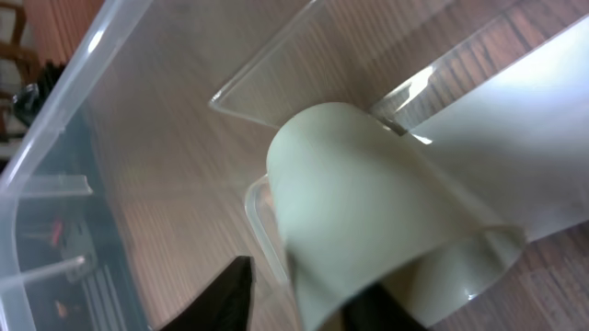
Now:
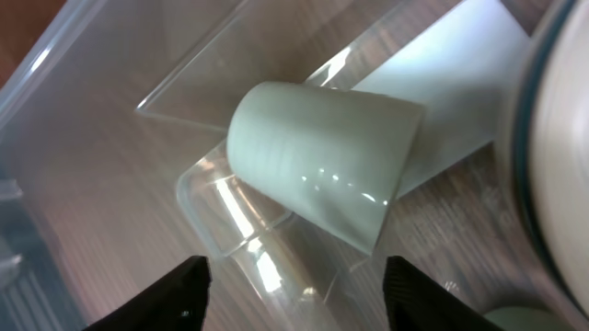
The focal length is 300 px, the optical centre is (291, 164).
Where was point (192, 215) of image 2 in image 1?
[259, 229]
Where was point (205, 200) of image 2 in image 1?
[275, 214]
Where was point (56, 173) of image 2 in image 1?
[136, 172]
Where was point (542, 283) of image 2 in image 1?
out of view
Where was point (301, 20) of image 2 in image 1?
[403, 8]
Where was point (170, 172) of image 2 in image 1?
[240, 180]
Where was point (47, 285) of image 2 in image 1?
[119, 281]
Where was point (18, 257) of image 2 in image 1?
[98, 250]
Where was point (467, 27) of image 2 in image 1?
out of view
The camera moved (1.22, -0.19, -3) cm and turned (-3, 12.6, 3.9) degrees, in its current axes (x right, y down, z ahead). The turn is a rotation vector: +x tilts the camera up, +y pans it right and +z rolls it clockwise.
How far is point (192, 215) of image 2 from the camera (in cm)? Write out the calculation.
Same point in image 1: (259, 229)
Lens distortion: small
Corrected for the turn = (259, 229) rotated by (3, -12.6, -3.9) degrees = (195, 220)
Shift in y = 220 - 215 = 5 px, too small to triangulate
Depth ~ 23.7 cm
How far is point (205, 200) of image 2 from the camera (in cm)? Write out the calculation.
Same point in image 1: (275, 214)
Lens distortion: small
Corrected for the turn = (275, 214) rotated by (3, -12.6, -3.9) degrees = (210, 203)
Shift in x = 210 - 205 = 5 px, too small to triangulate
Depth ~ 23.2 cm
